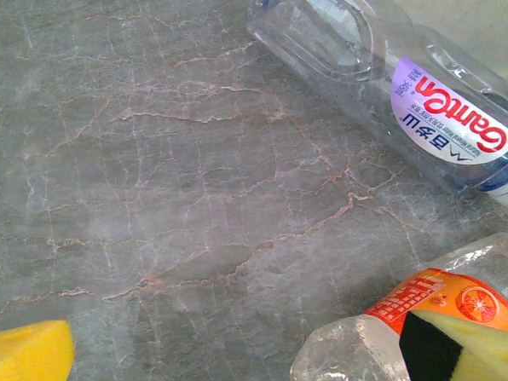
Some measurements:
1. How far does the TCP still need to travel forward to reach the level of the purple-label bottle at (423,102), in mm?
Estimated 94 mm.
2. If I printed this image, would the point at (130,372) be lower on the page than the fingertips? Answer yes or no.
Yes.
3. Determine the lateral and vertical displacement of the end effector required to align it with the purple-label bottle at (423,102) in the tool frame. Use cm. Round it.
Shift 9 cm right and 5 cm up.
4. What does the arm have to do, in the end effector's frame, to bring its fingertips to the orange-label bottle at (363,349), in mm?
It's 53 mm right, 42 mm down and 30 mm forward in the gripper's frame.
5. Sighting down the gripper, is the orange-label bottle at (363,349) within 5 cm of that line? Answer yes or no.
no
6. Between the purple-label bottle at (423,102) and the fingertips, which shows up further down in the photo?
In the photo, the fingertips appear further down.
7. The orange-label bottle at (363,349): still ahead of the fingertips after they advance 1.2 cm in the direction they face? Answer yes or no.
yes
